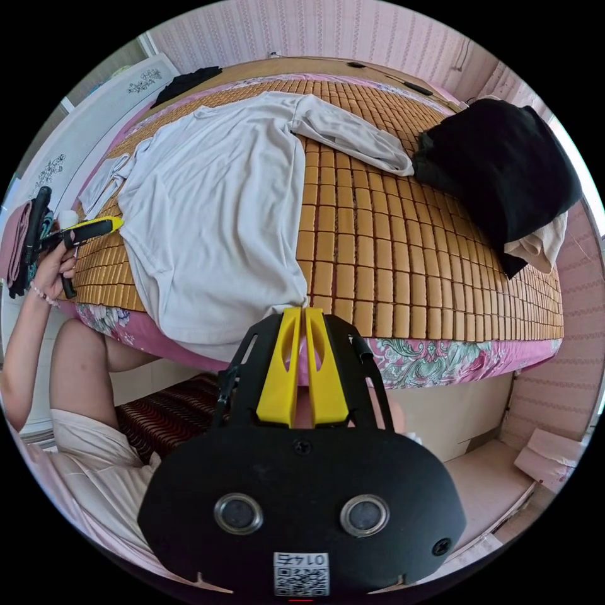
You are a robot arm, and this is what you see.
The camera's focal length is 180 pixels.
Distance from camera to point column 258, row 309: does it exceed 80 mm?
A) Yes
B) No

A

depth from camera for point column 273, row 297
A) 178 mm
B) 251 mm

A

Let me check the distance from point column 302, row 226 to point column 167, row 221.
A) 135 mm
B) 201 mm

B

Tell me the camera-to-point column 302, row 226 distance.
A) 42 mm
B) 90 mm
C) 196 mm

C

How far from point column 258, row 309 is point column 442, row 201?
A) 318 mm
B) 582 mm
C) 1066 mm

A

